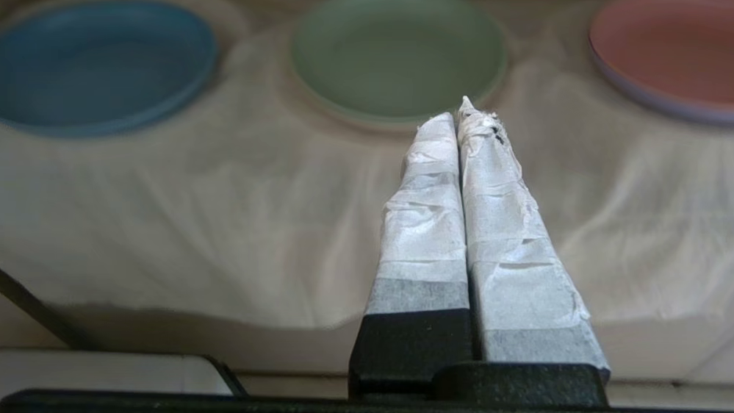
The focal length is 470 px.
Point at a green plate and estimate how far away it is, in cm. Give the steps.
Position in the image: (397, 49)
Edges: (291, 54), (506, 54)
Span in the image = 506 - 291 = 215 px
Physical span ≈ 19.2 cm
Depth = focal length * physical span / span in the image = 470 * 19.2 / 215 = 42.0 cm
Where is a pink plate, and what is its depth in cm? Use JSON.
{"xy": [709, 49], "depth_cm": 44.9}
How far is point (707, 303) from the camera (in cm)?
45.1
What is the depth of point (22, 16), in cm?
46.0
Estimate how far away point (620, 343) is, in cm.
58.4
